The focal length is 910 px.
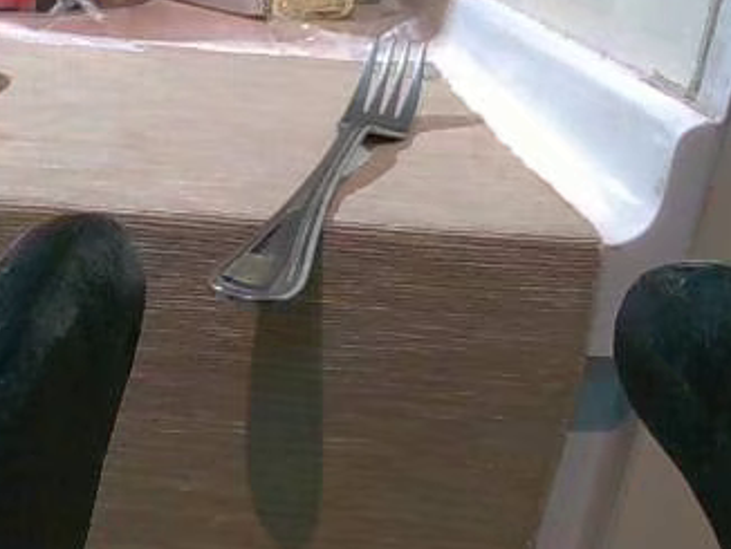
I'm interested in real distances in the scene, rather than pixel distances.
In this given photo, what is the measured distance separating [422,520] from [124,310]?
212 millimetres

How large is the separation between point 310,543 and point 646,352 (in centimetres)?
20.9

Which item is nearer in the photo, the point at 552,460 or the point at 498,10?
the point at 552,460

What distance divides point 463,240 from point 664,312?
5.99 inches

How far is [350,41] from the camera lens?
50.7 cm

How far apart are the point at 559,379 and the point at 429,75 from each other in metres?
0.20

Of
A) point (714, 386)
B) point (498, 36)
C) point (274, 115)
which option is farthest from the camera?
point (498, 36)

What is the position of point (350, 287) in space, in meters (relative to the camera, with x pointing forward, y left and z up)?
(0.249, 0.004, -0.004)

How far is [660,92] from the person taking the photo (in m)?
0.28

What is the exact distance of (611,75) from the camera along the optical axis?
30.2cm

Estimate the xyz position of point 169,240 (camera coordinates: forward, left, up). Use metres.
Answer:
(0.238, 0.052, 0.009)

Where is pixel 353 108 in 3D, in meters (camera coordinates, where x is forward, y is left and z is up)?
(0.334, 0.005, 0.062)

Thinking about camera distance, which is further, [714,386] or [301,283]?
[301,283]

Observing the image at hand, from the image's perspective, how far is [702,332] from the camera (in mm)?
89

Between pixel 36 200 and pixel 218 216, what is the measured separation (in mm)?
48

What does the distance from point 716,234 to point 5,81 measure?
264 mm

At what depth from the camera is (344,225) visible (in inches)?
9.59

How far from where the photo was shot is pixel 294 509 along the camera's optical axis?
0.28 m

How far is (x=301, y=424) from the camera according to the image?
26.7cm

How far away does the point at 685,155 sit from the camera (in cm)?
24.7

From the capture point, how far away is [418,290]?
251 mm

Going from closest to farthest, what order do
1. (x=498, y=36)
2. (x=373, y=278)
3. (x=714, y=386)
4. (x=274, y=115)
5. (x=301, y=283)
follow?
(x=714, y=386)
(x=301, y=283)
(x=373, y=278)
(x=274, y=115)
(x=498, y=36)

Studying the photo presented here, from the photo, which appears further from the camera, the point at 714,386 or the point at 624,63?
the point at 624,63
